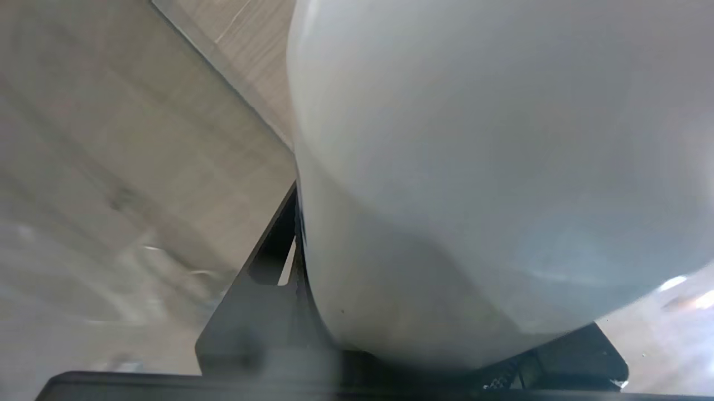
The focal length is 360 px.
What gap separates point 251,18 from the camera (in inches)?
23.25

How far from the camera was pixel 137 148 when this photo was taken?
0.88 meters

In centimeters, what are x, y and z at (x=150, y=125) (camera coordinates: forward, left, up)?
(81.6, 47.6, 17.3)

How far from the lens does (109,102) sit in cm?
79.2

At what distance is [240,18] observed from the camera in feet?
1.96

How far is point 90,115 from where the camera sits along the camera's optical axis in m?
0.84

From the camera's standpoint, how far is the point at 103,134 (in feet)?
2.88

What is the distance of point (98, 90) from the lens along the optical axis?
0.77m

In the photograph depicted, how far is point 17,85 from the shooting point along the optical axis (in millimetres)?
797

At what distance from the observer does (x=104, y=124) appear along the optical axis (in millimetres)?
853

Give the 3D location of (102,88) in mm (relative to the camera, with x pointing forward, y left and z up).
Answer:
(766, 550, 243)

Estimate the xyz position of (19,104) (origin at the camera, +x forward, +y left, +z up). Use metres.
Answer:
(0.839, 0.801, 0.229)
